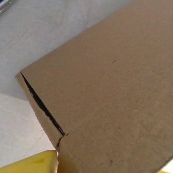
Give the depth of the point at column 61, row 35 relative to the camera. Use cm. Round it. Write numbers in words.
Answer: twenty-three centimetres
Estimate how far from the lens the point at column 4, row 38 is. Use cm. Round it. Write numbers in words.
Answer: twenty-one centimetres
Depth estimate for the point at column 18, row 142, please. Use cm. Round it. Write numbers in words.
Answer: twenty-one centimetres
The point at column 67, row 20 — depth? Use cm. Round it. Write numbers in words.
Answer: twenty-three centimetres
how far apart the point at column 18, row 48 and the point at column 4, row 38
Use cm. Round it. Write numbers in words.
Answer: two centimetres
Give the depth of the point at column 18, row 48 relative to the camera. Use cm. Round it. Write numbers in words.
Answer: twenty-one centimetres
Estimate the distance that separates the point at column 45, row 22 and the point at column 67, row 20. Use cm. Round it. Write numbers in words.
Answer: three centimetres
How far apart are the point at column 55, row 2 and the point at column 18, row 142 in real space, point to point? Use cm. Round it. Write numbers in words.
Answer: seventeen centimetres
